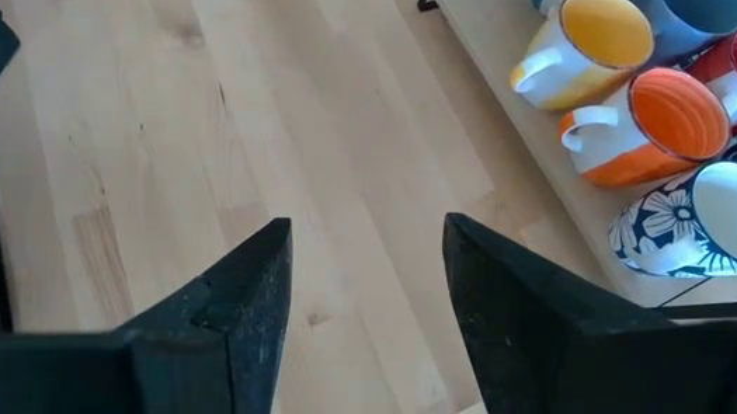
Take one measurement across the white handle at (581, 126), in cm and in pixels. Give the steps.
True span: about 5.3 cm
Edge pixels: (562, 141), (610, 106)
Apparent span = sqrt((610 - 562)^2 + (141 - 106)^2) = 59 px
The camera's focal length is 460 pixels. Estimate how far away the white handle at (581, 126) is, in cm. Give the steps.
Depth = focal length * true span / apparent span = 460 * 5.3 / 59 = 41.3 cm
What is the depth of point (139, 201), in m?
0.436
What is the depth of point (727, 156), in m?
0.415
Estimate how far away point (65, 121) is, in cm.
45.8
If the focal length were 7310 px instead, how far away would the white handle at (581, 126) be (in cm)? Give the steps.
Depth = focal length * true span / apparent span = 7310 * 5.3 / 59 = 656.7 cm
